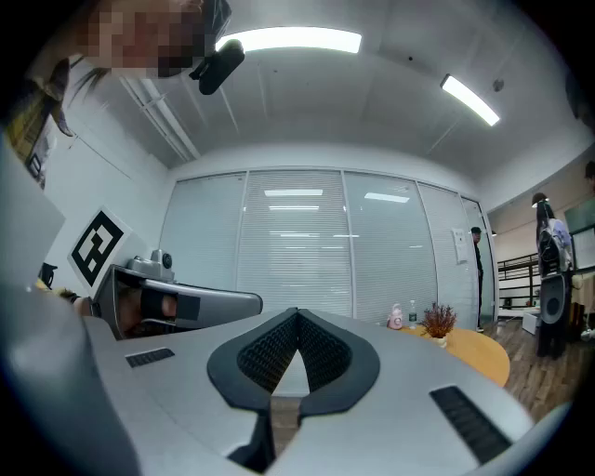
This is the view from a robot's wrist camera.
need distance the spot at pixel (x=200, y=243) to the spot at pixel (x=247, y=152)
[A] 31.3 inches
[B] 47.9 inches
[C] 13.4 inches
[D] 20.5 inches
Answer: [B]
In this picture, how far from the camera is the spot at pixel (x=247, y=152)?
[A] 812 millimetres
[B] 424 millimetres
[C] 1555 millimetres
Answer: [C]
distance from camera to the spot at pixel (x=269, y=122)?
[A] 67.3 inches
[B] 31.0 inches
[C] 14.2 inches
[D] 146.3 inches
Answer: [A]
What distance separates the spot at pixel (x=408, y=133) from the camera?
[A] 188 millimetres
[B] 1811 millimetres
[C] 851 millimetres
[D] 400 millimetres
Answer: [B]
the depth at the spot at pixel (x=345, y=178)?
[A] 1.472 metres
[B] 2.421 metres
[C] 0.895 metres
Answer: [A]
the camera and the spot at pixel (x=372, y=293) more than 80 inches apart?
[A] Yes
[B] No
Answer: [B]
